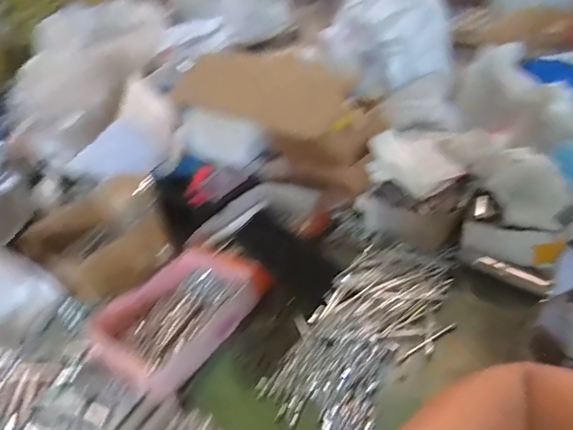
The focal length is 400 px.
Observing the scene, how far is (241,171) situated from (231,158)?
30 mm

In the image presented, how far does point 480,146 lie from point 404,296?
0.254 metres

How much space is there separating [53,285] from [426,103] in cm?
125.2

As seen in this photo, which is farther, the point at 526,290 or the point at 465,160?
the point at 465,160

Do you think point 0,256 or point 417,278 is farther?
point 0,256

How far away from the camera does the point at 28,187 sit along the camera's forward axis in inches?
31.12

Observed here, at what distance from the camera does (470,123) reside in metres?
1.426

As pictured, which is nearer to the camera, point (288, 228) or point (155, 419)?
point (155, 419)

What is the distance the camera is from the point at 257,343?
1.673 ft

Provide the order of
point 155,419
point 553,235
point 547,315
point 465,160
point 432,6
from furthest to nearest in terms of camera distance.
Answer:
point 432,6 → point 547,315 → point 465,160 → point 553,235 → point 155,419

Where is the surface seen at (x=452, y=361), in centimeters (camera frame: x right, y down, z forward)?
(19.5, 17.2, 45.9)

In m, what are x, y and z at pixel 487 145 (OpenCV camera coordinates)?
(0.297, -0.103, 0.573)

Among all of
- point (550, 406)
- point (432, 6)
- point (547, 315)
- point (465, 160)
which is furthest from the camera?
point (432, 6)

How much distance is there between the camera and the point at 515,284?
50.4cm

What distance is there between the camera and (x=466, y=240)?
0.569 metres

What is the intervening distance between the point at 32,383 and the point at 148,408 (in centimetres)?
14.6

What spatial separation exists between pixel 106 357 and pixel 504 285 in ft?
1.664

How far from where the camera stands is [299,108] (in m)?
0.739

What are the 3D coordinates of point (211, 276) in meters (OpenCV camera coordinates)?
(-0.102, 0.085, 0.574)

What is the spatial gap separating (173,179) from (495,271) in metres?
0.534

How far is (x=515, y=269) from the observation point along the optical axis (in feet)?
1.683

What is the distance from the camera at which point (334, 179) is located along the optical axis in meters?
0.678

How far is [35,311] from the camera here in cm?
63.0
